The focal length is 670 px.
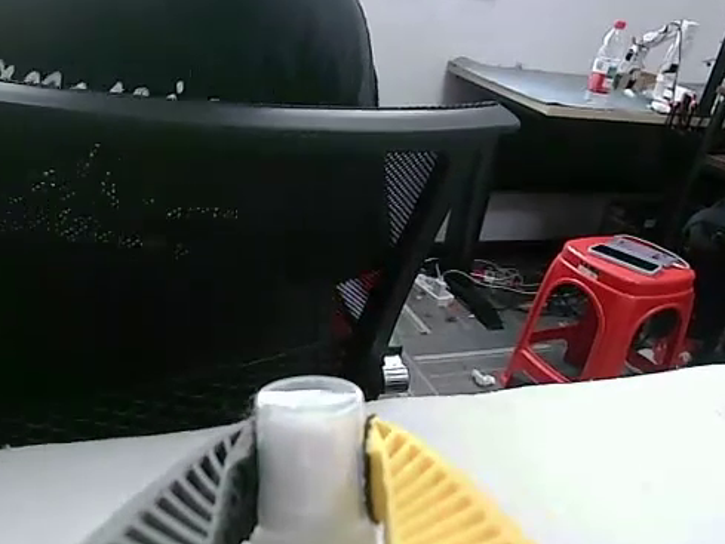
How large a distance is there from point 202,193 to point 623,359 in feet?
3.701

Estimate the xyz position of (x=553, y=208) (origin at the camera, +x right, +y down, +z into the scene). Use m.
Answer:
(0.614, -0.203, 2.201)

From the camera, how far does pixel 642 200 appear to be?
211.6 centimetres

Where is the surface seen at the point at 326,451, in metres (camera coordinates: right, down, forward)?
(-0.006, 0.032, 0.118)

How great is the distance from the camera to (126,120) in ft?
1.255

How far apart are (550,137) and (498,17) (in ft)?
1.253

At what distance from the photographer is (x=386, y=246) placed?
52.4cm

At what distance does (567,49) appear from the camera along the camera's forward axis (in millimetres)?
2114

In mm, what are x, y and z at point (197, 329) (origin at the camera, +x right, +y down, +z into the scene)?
(-131, 46, 526)

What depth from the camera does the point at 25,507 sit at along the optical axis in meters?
0.309

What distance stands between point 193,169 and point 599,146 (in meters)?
1.852

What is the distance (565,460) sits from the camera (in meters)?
0.389

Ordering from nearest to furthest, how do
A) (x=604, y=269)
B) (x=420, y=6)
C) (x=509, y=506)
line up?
(x=509, y=506)
(x=604, y=269)
(x=420, y=6)

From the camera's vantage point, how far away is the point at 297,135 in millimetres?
409

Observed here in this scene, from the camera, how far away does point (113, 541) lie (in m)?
0.086

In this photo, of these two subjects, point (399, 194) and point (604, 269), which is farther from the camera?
point (604, 269)

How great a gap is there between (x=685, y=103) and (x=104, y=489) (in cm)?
159.5

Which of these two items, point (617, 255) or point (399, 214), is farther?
point (617, 255)

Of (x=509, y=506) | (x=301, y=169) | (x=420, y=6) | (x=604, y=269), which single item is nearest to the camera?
(x=509, y=506)

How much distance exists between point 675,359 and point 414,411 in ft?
3.975

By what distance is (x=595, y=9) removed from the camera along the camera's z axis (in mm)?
2081

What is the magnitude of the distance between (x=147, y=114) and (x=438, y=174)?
0.666ft

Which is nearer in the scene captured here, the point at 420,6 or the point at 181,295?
the point at 181,295
